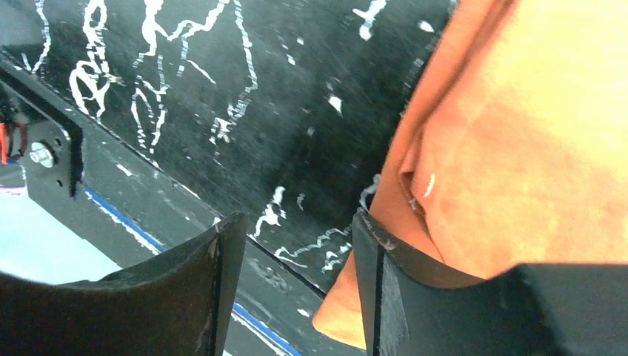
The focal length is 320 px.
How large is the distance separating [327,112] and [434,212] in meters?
0.059

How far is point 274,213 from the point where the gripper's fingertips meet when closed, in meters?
0.027

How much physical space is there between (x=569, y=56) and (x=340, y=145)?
8.2 cm

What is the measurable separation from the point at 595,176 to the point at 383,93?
7.5cm

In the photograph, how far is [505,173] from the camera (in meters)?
0.111

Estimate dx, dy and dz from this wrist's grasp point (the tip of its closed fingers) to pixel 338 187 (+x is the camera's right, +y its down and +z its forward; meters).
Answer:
(0.019, -0.015, 0.000)

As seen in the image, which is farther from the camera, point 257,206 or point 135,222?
point 135,222

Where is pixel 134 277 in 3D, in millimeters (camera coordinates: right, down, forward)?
(-41, 22, 73)

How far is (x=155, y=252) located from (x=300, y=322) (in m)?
0.119

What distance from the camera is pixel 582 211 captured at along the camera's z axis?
0.354 feet

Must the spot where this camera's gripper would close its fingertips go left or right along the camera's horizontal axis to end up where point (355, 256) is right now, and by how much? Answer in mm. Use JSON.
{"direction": "right", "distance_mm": 26}

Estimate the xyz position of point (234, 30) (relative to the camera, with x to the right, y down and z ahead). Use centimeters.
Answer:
(-3.4, -6.4, 13.6)

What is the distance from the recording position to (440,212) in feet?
0.403

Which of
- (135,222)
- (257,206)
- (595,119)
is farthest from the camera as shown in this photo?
(135,222)

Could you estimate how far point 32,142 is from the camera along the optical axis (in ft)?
0.760

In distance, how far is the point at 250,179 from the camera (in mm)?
169

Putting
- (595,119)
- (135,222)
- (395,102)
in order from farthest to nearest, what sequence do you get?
1. (135,222)
2. (395,102)
3. (595,119)

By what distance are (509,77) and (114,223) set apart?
26.5 centimetres

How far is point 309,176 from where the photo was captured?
0.504 feet

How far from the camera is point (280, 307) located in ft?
0.683

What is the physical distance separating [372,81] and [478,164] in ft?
0.161

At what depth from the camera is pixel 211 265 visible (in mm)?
98

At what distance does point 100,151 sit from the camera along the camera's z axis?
21.5 centimetres

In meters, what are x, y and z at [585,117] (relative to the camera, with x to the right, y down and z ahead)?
(0.082, -0.019, 0.096)

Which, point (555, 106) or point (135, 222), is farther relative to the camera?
point (135, 222)

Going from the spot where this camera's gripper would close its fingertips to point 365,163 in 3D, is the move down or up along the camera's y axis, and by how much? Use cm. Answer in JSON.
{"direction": "up", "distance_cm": 2.5}

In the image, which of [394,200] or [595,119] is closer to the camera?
[595,119]
